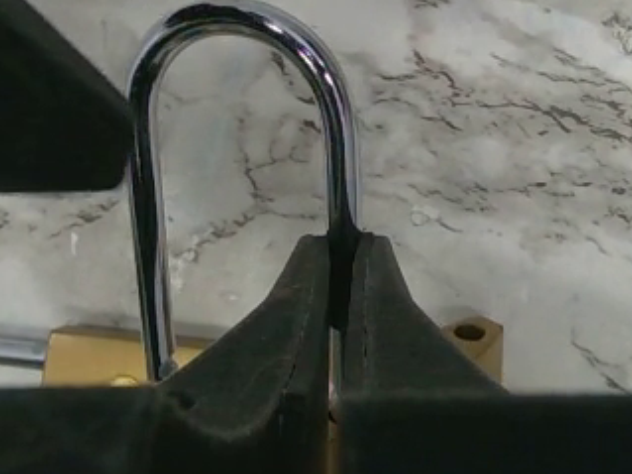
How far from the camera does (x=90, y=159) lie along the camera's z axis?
0.319 ft

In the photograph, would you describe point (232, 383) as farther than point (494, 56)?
No

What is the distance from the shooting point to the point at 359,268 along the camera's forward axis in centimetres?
12.5

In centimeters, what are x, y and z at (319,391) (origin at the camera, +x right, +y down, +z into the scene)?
(0.1, 1.7, 8.9)

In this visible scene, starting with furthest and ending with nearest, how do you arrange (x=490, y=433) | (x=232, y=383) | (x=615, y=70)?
(x=615, y=70), (x=232, y=383), (x=490, y=433)

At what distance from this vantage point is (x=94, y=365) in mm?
220

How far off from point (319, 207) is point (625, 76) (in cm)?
8.6

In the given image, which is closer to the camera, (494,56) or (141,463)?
(141,463)

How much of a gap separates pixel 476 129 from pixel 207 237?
0.263 ft

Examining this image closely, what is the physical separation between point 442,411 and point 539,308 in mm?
174

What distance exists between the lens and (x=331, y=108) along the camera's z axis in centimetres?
13.0

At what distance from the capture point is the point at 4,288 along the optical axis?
0.241m

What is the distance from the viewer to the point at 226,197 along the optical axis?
0.218 m

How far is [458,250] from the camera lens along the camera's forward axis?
0.203 m

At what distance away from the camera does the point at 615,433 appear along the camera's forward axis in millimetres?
33

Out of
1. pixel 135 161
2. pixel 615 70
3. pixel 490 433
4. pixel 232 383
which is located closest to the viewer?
pixel 490 433

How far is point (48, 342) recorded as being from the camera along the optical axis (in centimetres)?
23.5

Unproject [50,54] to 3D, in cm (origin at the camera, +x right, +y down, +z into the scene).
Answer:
(-2.9, -2.0, 8.6)

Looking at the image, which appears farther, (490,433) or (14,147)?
(14,147)

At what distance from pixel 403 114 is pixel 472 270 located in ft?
0.147

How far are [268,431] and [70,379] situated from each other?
0.563ft

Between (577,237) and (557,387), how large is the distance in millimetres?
40

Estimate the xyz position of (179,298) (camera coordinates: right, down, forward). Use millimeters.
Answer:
(-38, 17, 227)
